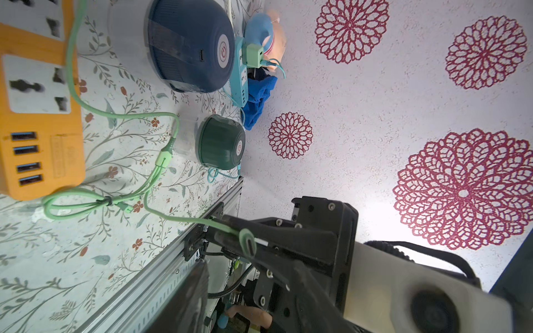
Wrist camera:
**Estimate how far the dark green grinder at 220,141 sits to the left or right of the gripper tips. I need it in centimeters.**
left by 5.2 cm

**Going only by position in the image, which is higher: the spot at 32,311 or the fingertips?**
the fingertips

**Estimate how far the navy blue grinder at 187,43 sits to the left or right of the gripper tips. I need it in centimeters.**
left by 5.8 cm

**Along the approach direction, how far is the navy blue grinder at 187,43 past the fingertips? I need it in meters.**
0.132 m

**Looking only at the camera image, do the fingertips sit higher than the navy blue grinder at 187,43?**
no

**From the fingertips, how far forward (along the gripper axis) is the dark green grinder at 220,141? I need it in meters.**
0.214 m

